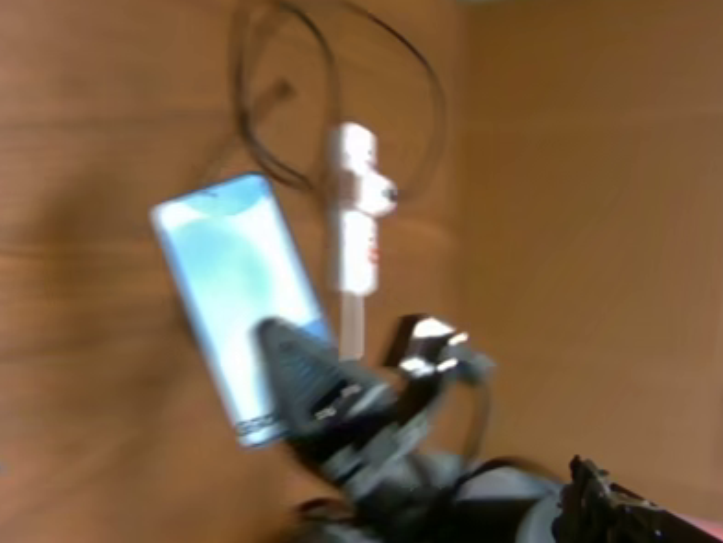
the phone fingertip range:
28.7 centimeters
